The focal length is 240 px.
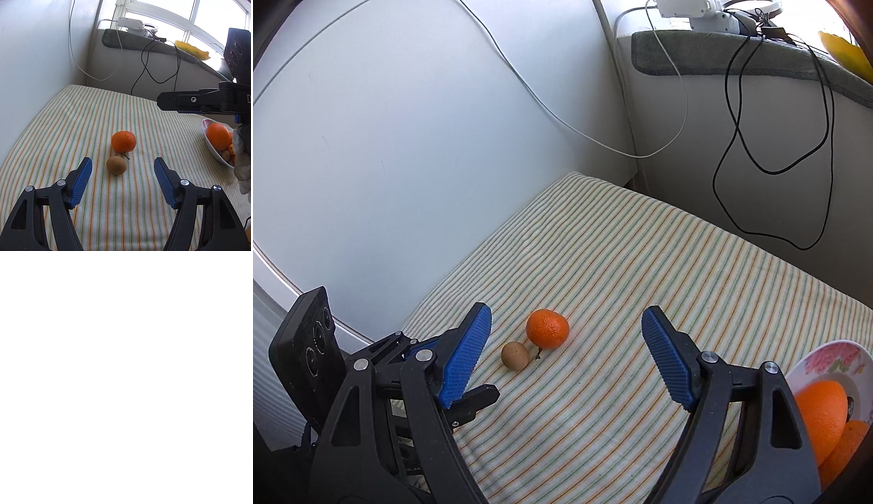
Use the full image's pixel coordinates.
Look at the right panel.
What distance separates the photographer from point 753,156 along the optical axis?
10.36 inches

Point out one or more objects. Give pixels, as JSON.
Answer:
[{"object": "bowl", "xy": [826, 358]}]

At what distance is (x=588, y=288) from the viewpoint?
22.3cm

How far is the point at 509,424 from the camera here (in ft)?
0.51

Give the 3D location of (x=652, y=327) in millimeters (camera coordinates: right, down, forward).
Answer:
(39, 37, 96)

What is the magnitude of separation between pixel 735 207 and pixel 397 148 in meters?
0.53

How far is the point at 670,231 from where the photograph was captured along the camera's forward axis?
0.23 meters

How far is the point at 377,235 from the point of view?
0.22 m

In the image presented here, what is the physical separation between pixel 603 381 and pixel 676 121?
401mm

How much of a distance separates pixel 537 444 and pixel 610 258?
0.613 feet

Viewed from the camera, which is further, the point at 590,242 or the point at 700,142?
the point at 700,142

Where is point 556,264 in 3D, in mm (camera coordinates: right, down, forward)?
(-8, 21, 256)

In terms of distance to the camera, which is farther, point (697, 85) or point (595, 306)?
point (697, 85)

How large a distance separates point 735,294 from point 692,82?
12.19 inches

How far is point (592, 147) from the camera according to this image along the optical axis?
397 millimetres

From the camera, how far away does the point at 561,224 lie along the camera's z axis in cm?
29.4

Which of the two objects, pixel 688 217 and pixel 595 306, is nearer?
pixel 595 306

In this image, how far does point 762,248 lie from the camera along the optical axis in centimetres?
33.7
